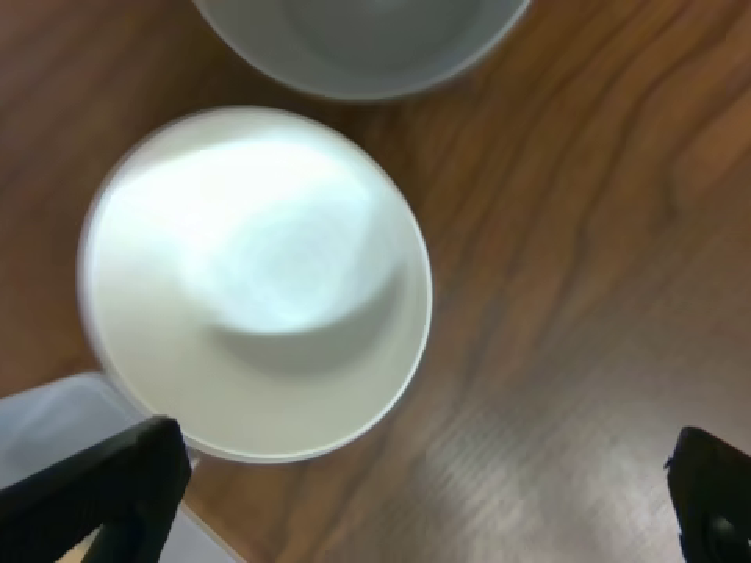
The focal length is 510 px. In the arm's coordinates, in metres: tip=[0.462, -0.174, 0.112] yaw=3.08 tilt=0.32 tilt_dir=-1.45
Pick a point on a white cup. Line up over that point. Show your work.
White cup: at (351, 49)
Spot straight below the gripper: (439, 330)
Offset right in the picture ~ -0.036 m
Offset up in the picture ~ 0.111 m
Picture right, in the arm's axes = (cos(yaw), sin(yaw)) = (cos(3.08), sin(3.08)) = (-0.998, 0.062)
Picture up, in the arm's axes = (-sin(yaw), cos(yaw)) = (-0.062, -0.998)
Move = offset right * picture right + offset up * picture up = -0.036 * (-0.998, 0.062) + 0.111 * (-0.062, -0.998) = (0.029, -0.113) m
Goal = tip + move = (0.462, -0.174) + (0.029, -0.113) = (0.491, -0.287) m
Length of the move = sqrt(0.029**2 + (-0.113)**2) = 0.117 m
Lined up before moving (within 0.02 m)? 0.117 >= 0.02, so no
